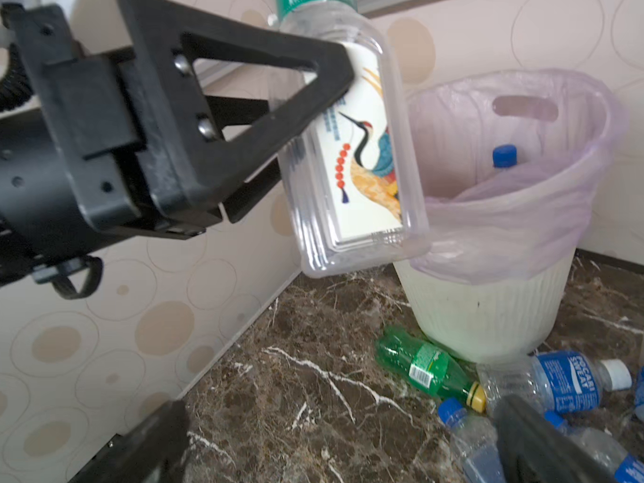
- Would the white ribbed bin @ [491, 321] get closer to the centre if the camera's view shifted right?
(A) yes
(B) no
- (A)
- Which direction in the camera image, left or right, would you advise sending the gripper so it ends up nearer the green bottle @ [406, 355]?
(A) left
(B) right
- (B)
- Seen from the wrist camera, if the arm fetches the green bottle @ [406, 355] and brings it back to the gripper's starting point, is the trip back a move to the left?
(A) no
(B) yes
- (B)
